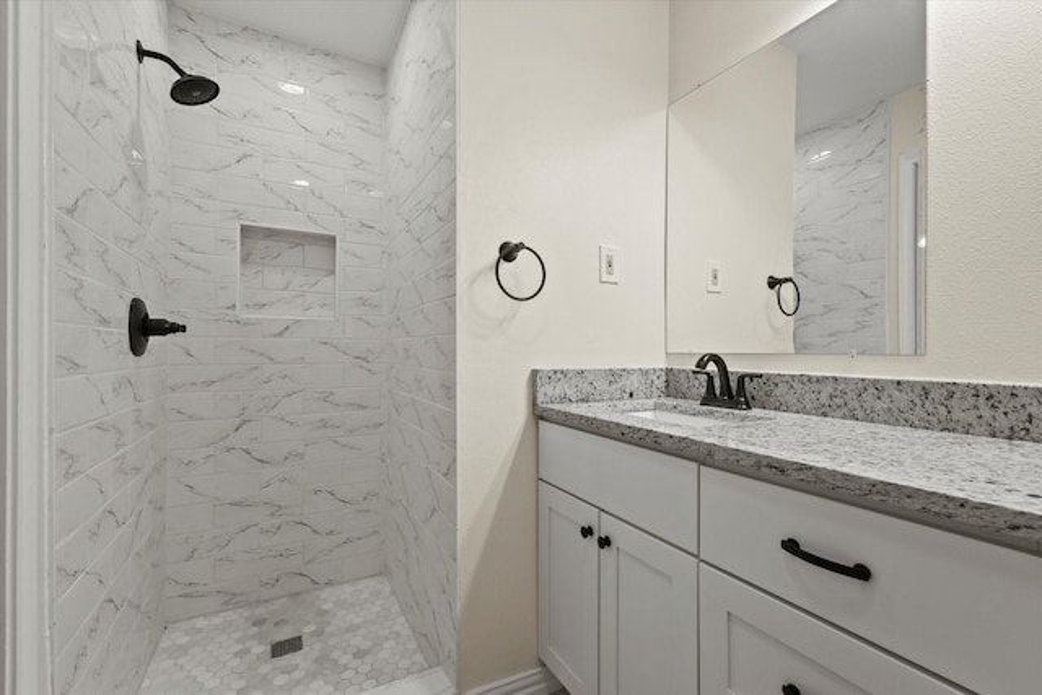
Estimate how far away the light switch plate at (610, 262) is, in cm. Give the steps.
Edges: (609, 245), (608, 284)
Physical size ≈ 13.1 cm
Apparent size = √((609 − 608)² + (284 − 245)²) = 39 px
Focal length ≈ 460 px
Distance = focal length × physical size ÷ apparent size = 460 × 13.1 ÷ 39 = 154.5 cm
